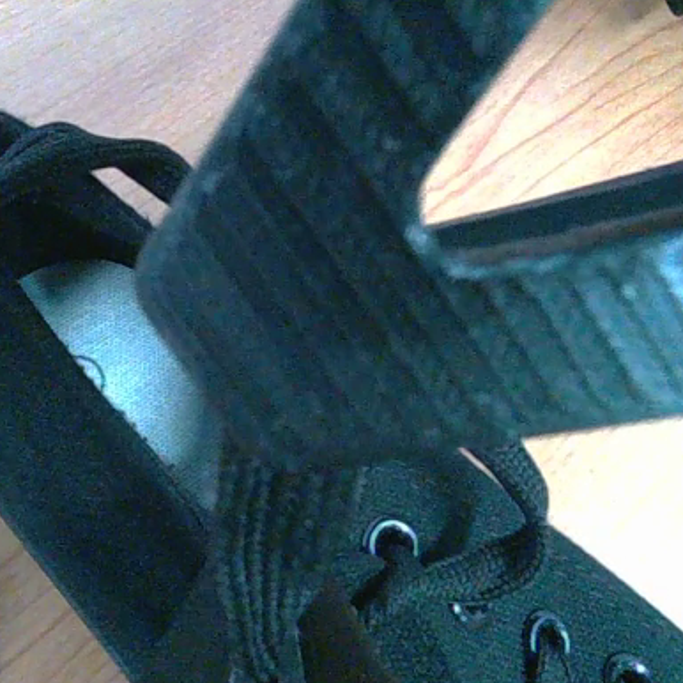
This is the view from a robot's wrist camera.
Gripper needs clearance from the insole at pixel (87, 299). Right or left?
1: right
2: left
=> 1
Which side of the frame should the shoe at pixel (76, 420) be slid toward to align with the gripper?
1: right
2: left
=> 1
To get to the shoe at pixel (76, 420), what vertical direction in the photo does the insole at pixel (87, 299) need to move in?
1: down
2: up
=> 1
